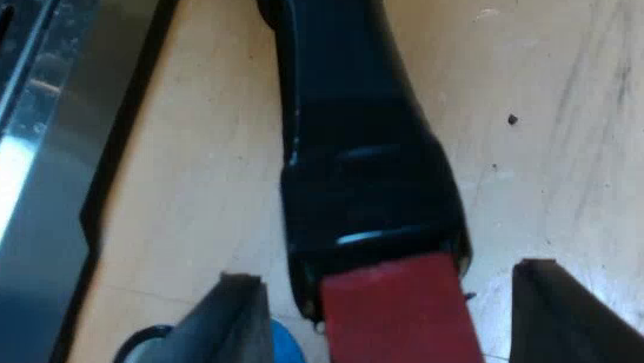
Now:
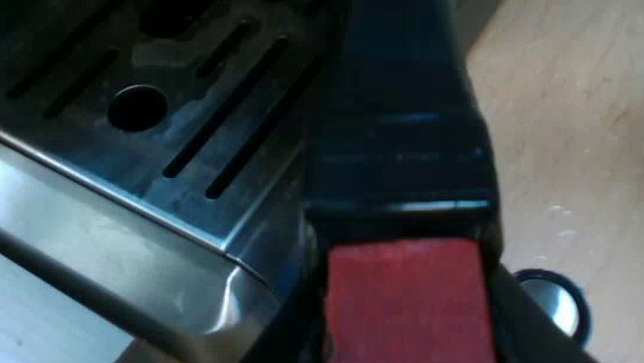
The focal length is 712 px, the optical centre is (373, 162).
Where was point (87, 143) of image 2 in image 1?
out of view
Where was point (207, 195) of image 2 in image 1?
out of view
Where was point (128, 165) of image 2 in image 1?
out of view
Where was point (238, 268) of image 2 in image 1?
out of view
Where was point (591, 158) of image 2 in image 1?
hidden
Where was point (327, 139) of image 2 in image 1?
moved
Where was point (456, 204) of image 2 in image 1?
moved
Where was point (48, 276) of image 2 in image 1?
out of view
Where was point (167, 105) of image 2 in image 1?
out of view
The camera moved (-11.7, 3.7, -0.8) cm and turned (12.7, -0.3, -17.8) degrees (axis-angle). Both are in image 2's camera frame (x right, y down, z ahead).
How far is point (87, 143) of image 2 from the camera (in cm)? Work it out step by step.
Same point in image 1: out of view, so can't triangulate
Depth by eye ~ 22.3 cm
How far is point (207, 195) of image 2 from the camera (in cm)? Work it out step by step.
Same point in image 1: out of view, so can't triangulate
Depth by eye ~ 21.4 cm
